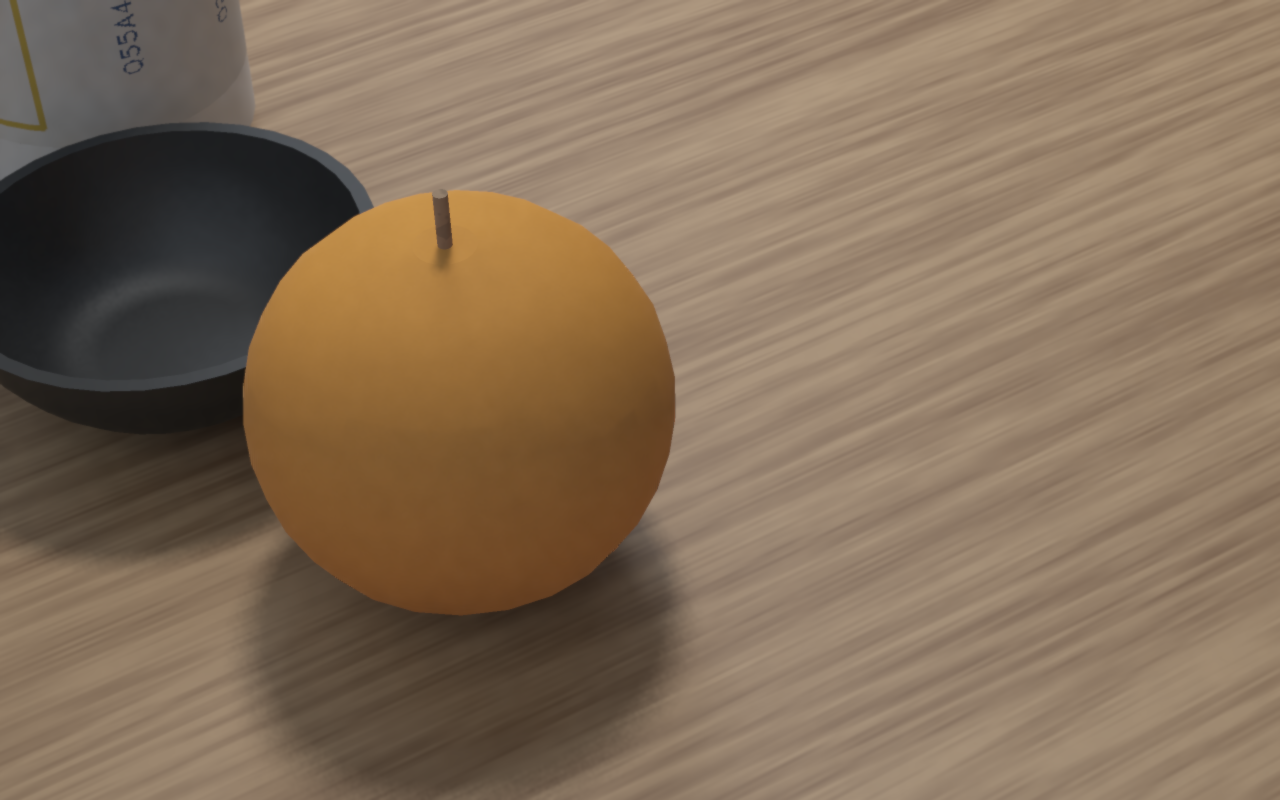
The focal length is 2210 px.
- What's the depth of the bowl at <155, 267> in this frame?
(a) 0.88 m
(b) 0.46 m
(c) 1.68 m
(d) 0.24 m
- b
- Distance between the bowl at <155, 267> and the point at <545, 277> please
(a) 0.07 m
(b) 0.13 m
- b
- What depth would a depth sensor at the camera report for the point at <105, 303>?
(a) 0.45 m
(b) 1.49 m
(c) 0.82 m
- a
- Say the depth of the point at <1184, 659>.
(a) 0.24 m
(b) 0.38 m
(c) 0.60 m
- b
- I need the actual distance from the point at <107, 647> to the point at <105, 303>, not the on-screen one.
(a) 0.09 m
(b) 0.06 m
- a
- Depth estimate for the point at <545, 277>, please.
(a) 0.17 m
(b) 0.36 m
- b
